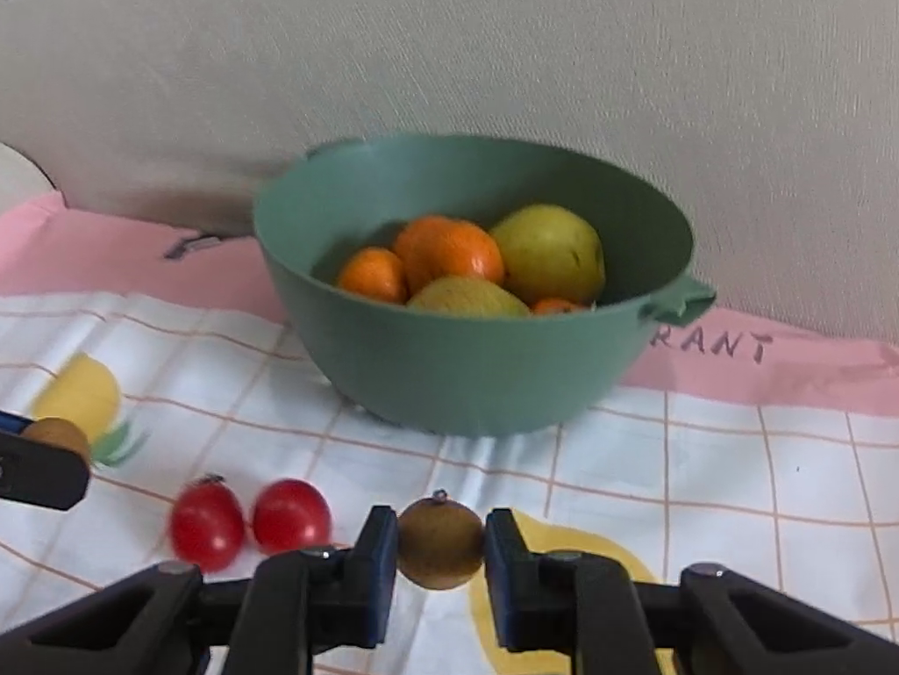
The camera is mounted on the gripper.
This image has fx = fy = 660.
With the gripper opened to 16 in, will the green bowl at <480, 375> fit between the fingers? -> yes
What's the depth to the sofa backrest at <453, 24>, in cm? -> It's roughly 36.5 cm from the lens.
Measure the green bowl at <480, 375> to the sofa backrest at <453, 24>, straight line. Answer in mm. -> Estimated: 252 mm.
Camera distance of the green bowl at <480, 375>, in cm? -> About 23.1 cm.
